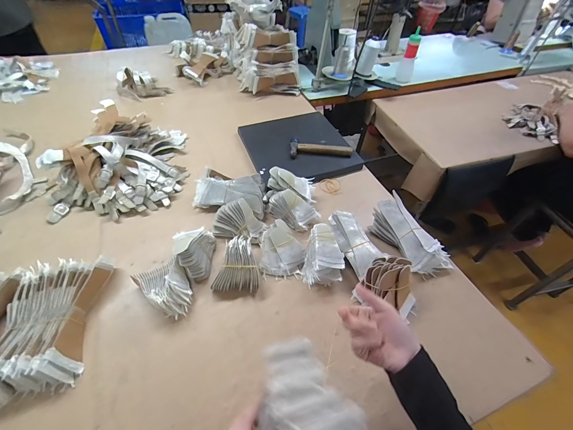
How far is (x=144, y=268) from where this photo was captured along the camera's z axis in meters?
0.599

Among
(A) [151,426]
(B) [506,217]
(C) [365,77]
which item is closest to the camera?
(A) [151,426]

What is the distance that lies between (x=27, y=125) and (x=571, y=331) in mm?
2249

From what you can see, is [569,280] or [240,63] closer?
[240,63]

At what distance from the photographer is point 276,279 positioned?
1.947ft

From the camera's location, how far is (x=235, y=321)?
0.529 meters

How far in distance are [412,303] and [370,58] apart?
3.195 ft

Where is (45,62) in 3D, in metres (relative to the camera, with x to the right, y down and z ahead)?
(-1.002, -0.636, 1.165)

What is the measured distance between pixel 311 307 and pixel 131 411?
336 mm

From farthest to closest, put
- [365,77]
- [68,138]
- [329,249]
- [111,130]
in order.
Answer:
[365,77] > [68,138] > [111,130] > [329,249]

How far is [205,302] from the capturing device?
1.807 feet

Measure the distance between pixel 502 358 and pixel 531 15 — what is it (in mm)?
1952

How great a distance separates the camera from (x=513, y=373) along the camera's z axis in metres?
0.471

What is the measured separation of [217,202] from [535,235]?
143.9cm

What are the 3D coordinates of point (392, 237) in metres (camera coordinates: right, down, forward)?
(0.240, 0.050, 0.635)

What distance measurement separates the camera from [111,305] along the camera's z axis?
1.758 feet

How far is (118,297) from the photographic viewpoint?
0.546m

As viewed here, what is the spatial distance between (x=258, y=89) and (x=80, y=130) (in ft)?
2.028

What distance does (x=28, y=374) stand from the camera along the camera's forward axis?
0.416 meters

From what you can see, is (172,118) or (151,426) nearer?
(151,426)

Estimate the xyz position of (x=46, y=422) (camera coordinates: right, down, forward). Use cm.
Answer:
(-36.1, 31.2, 42.1)

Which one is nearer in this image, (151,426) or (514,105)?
(151,426)

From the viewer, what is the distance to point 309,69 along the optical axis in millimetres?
1277
